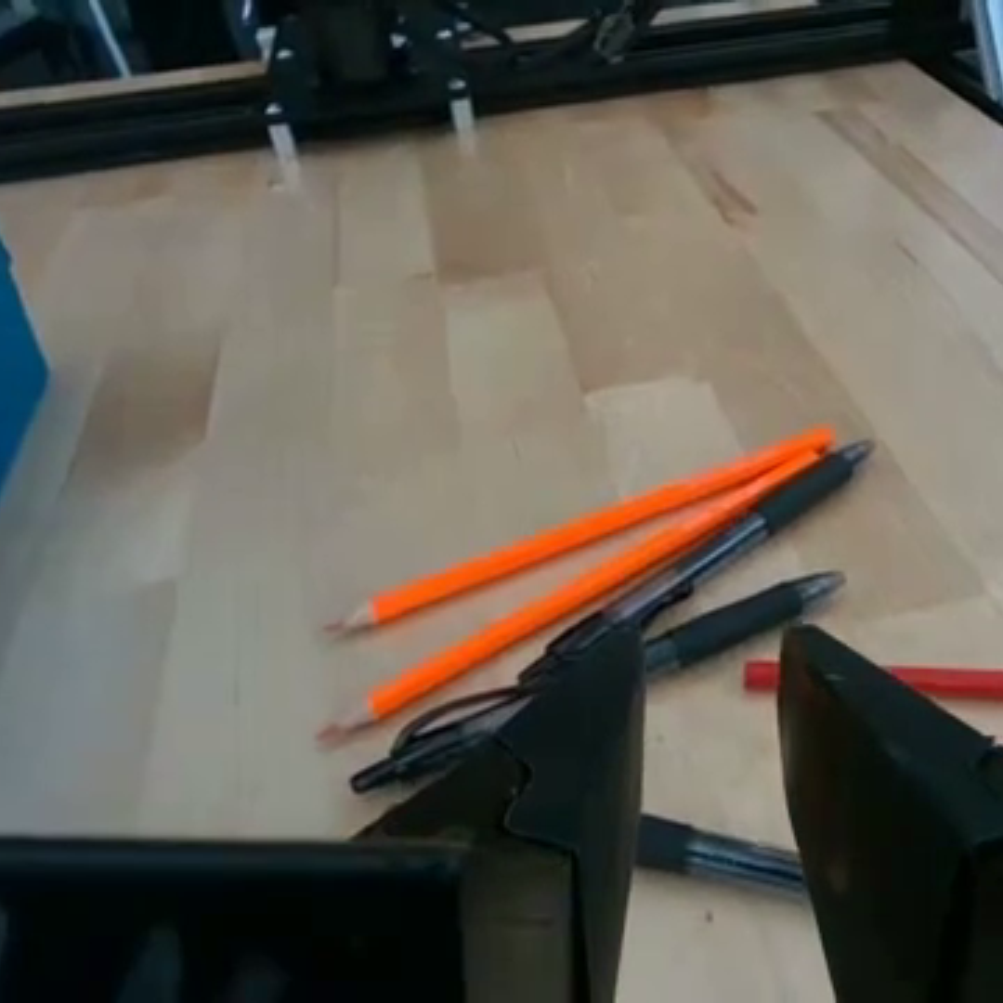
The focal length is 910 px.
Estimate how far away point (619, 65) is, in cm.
55.6
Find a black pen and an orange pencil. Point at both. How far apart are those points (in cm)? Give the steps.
Black pen: pixel (756, 614), depth ~ 24.9 cm
Orange pencil: pixel (700, 525), depth ~ 27.7 cm
Gap in the image plane ~ 2.7 cm
Depth gap = 27.7 - 24.9 = 2.8 cm
Straight-line distance = sqrt(gap in the image plane**2 + depth gap**2) = sqrt(2.7**2 + 2.8**2) = 3.9 cm
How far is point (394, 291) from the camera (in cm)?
40.2
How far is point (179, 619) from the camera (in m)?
0.266
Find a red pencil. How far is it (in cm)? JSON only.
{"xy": [962, 683], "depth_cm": 23.3}
